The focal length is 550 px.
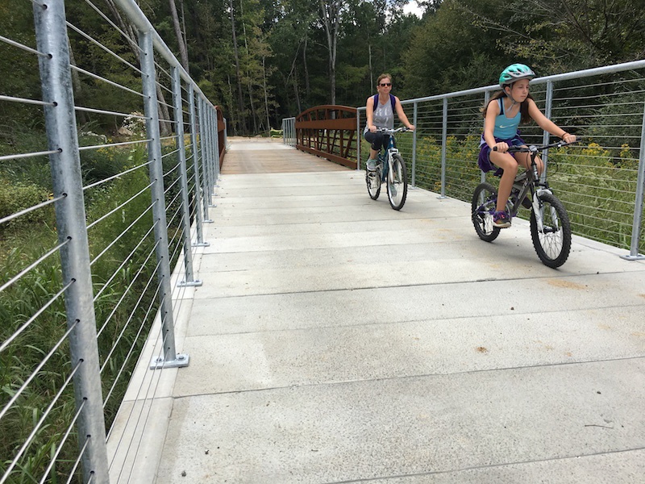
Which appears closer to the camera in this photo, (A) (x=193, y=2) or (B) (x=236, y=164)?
(B) (x=236, y=164)

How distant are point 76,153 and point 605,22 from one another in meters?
16.9

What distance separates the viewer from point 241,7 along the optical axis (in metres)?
46.7

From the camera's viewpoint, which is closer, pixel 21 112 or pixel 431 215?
pixel 431 215

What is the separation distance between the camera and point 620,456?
183 centimetres

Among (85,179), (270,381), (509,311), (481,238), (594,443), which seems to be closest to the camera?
(594,443)

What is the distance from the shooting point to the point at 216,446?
1.93 metres

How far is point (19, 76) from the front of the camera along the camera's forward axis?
57.9ft

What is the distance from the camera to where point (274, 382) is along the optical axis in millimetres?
2383

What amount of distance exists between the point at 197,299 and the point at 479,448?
206 cm

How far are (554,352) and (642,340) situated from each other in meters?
0.49

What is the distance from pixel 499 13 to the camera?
24.1 metres

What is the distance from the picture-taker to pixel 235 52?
152ft

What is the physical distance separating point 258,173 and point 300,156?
5.51 meters

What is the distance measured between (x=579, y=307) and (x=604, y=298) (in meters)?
0.25

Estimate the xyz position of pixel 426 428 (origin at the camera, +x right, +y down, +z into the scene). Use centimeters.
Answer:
(38, 68, 202)

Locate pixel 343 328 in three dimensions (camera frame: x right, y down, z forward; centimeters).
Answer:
(11, 47, 297)

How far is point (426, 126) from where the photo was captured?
1869cm

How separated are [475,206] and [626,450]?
10.8 ft

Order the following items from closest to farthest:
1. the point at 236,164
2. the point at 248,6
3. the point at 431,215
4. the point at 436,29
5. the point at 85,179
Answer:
the point at 431,215, the point at 85,179, the point at 236,164, the point at 436,29, the point at 248,6

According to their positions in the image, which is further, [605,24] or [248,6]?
[248,6]

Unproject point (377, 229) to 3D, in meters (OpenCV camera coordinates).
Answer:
(0.55, -0.12, 5.48)

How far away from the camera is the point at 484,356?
2.59m
